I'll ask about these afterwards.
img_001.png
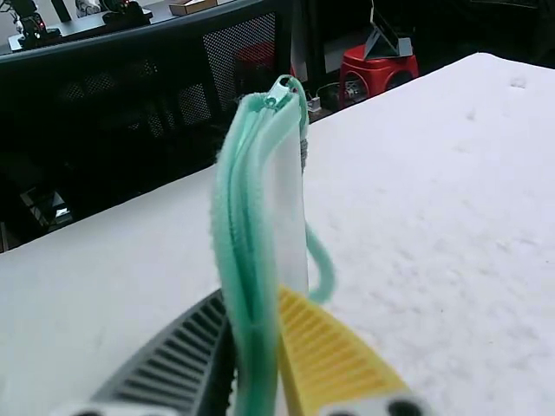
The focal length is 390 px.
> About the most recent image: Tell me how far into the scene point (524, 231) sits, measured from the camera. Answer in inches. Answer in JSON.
{"result_in": 14.0}
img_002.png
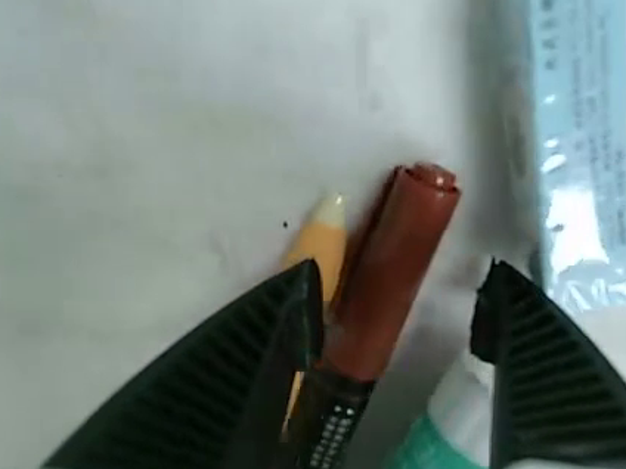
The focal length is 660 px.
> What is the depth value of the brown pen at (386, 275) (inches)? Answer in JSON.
{"result_in": 5.5}
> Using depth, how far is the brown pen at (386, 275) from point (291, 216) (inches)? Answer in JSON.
{"result_in": 0.9}
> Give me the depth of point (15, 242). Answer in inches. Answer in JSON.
{"result_in": 6.0}
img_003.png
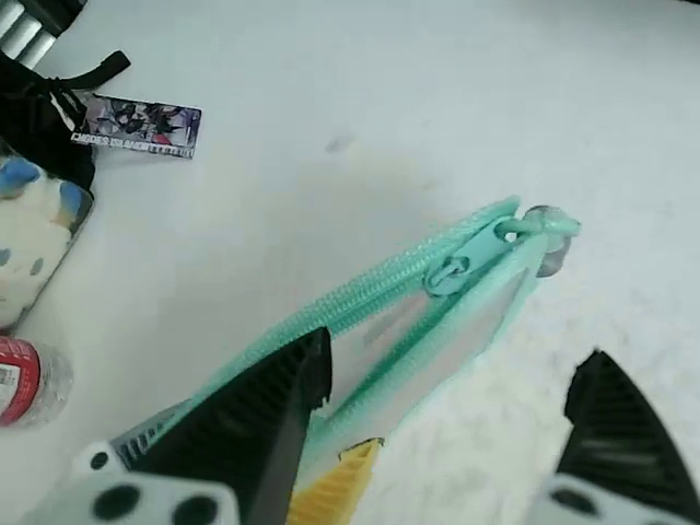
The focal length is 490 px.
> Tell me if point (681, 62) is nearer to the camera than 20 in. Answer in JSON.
{"result": true}
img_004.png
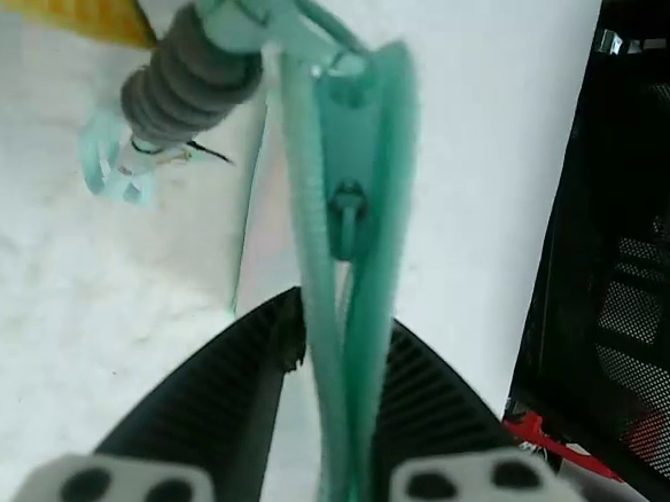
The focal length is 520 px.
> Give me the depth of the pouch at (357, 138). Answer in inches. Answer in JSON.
{"result_in": 4.2}
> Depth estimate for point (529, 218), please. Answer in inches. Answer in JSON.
{"result_in": 16.3}
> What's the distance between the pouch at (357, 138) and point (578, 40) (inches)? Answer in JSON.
{"result_in": 14.4}
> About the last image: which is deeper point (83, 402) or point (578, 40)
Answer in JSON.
{"result": "point (578, 40)"}
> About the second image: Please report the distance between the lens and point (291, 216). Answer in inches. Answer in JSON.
{"result_in": 5.7}
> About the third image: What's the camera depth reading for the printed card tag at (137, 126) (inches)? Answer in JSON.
{"result_in": 16.6}
